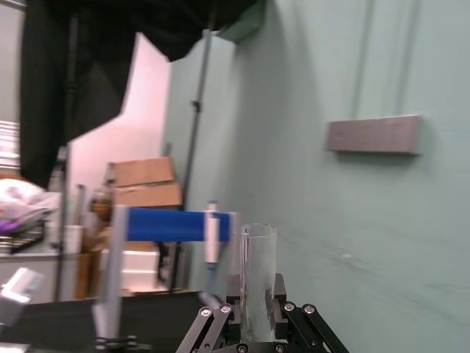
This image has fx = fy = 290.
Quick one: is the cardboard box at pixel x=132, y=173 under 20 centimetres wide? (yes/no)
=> Yes
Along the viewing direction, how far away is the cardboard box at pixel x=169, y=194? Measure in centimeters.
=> 183.9 centimetres
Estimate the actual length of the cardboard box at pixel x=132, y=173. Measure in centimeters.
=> 35.8 centimetres
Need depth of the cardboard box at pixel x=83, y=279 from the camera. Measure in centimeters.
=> 198.7 centimetres
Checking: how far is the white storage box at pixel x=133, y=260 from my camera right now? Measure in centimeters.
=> 169.9 centimetres
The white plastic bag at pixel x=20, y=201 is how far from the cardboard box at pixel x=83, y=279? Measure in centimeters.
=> 94.9 centimetres
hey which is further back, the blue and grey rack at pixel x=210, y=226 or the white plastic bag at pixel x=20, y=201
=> The white plastic bag
